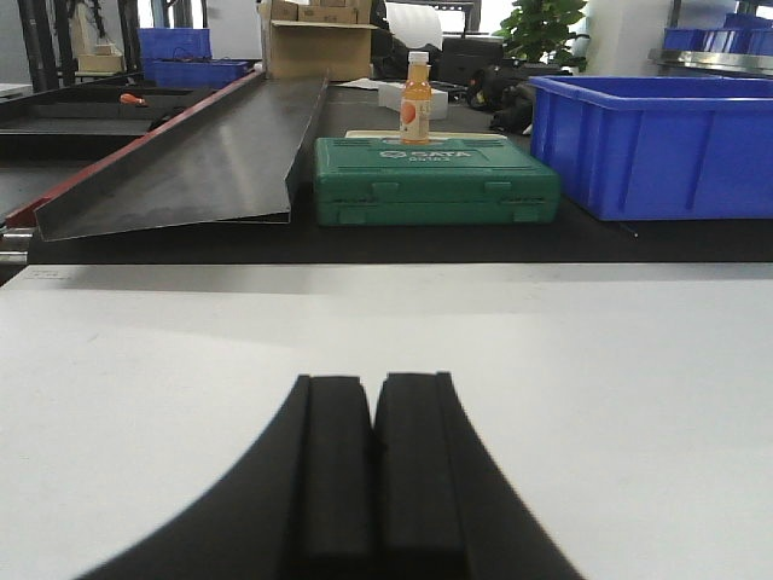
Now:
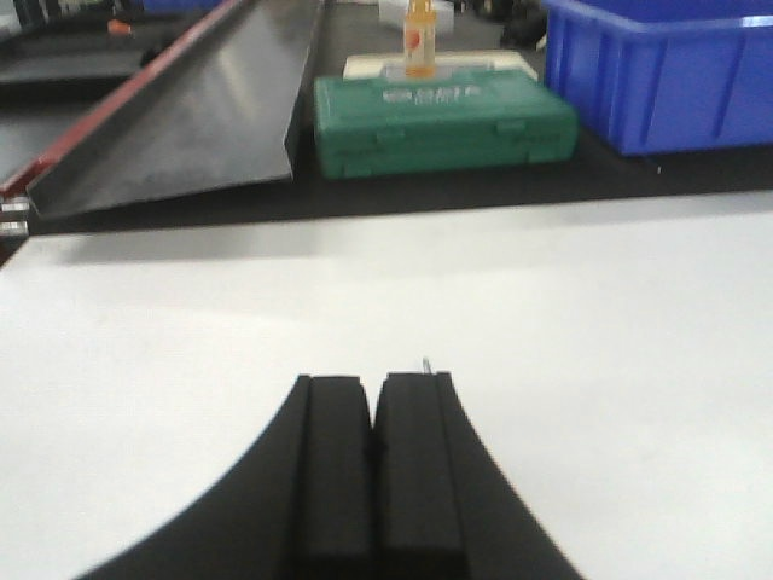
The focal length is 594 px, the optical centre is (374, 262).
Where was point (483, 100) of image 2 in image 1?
[473, 163]
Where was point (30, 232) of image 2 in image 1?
[29, 262]
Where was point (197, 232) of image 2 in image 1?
[193, 268]
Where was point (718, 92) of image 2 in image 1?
[689, 166]
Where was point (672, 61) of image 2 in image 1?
[646, 135]
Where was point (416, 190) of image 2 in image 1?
[406, 240]
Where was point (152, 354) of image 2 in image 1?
[141, 369]
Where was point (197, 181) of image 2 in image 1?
[199, 216]
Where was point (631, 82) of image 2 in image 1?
[609, 153]
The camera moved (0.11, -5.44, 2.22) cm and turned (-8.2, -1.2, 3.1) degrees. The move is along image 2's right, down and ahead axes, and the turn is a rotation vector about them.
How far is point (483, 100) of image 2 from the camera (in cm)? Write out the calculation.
In image 1: (473, 163)
Lens distortion: small
Corrected for the turn = (473, 163) rotated by (8.2, 1.2, -3.1) degrees = (482, 66)
Shift in y = 66 - 100 = -34 px
Pixels from centre = 66 - 262 = -196 px
Depth = (focal length · move down - pixels from centre · move ahead) / shift = (594 · (-5.44) - (-196) · 2.22) / (-34) = (-3231.36 - (-435.12)) / (-34) = -2796.24 / (-34) = 82.2 cm
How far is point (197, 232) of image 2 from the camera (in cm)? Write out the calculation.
In image 1: (193, 268)
Lens distortion: small
Corrected for the turn = (193, 268) rotated by (8.2, 1.2, -3.1) degrees = (203, 192)
Shift in y = 192 - 232 = -40 px
Pixels from centre = 192 - 262 = -70 px
Depth = (focal length · move down - pixels from centre · move ahead) / shift = (594 · (-5.44) - (-70) · 2.22) / (-40) = (-3231.36 - (-155.4)) / (-40) = -3075.96 / (-40) = 76.9 cm
